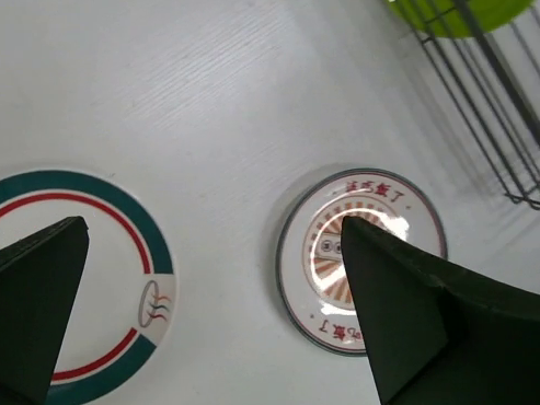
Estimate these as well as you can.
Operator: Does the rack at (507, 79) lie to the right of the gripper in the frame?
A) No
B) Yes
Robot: B
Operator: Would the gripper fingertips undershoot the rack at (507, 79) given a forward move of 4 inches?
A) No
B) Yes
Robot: B
